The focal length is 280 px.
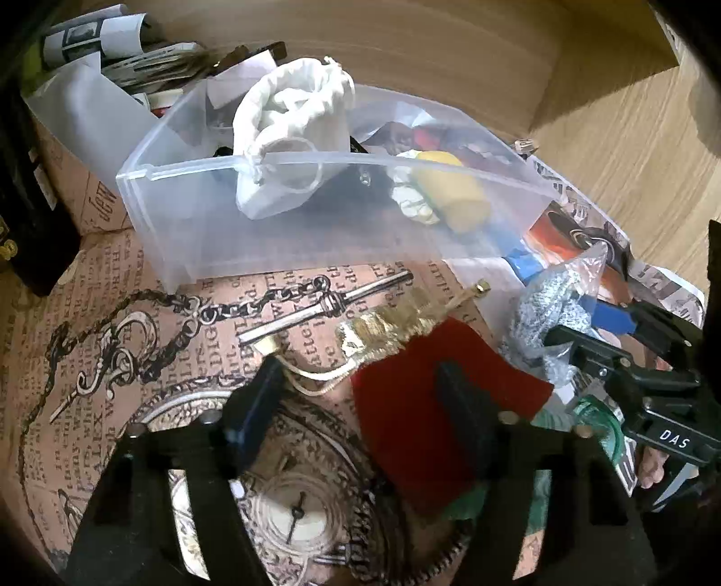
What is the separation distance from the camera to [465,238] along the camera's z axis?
171 mm

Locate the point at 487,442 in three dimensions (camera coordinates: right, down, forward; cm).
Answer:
(3.7, 4.4, 6.5)

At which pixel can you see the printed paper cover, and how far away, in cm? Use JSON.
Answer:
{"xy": [136, 287], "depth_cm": 12.7}

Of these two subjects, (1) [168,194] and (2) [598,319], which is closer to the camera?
(1) [168,194]

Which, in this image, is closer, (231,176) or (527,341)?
(231,176)

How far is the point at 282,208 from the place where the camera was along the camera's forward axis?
4.40 inches

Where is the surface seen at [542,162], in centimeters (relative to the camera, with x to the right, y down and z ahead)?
(31.8, -22.5, 37.0)

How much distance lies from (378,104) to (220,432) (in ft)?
0.91

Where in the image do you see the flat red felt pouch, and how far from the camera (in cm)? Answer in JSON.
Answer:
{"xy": [433, 405], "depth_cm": 10.8}

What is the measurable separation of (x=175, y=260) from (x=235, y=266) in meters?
0.03

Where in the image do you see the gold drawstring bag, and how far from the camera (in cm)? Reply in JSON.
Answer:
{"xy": [391, 323], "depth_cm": 13.1}

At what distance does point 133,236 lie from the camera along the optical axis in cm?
14.5

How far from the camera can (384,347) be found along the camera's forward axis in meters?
0.12

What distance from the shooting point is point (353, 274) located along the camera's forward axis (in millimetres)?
160

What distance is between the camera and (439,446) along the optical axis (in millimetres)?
96

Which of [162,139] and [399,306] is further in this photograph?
[399,306]

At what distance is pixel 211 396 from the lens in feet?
0.34

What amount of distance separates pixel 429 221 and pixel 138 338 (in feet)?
0.57

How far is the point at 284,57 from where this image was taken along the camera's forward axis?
22.7 centimetres

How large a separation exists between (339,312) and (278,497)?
9.6cm

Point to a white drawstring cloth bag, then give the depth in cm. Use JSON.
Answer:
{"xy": [294, 121], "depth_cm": 9.8}
